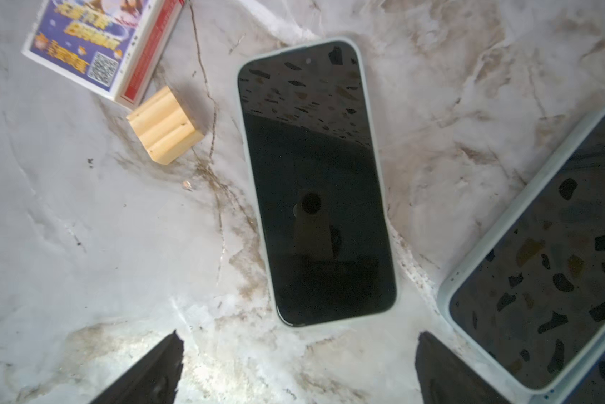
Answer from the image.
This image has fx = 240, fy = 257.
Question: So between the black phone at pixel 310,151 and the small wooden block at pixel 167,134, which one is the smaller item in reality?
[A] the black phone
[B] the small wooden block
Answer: [B] the small wooden block

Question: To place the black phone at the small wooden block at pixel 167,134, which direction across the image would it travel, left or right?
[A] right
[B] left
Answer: [B] left

